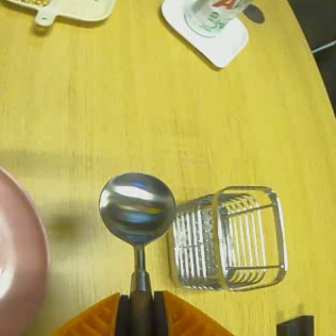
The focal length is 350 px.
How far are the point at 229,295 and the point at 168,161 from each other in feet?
0.63

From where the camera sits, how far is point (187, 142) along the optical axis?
41.6 centimetres

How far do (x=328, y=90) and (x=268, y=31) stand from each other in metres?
0.38

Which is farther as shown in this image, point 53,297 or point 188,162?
point 188,162

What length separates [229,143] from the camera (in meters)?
0.45

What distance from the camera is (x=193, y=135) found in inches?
16.75

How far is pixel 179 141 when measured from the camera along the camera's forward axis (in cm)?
41.2

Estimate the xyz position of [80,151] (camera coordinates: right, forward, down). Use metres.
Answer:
(-0.089, 0.347, -0.019)

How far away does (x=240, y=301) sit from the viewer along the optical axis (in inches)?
14.88

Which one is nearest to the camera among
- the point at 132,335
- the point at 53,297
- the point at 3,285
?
the point at 132,335

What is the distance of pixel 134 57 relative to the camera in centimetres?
42.7

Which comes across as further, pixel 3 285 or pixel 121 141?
pixel 121 141

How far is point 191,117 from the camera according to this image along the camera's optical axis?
0.43m

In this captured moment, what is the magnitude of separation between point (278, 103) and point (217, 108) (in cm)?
13.9

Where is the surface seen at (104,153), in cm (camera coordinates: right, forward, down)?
(-6.6, 35.9, -1.7)

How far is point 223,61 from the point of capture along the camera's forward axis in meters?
0.49

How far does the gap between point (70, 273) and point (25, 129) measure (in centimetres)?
16.8

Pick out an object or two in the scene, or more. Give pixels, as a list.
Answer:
- wire cutlery holder [230, 239]
- spoon [137, 213]
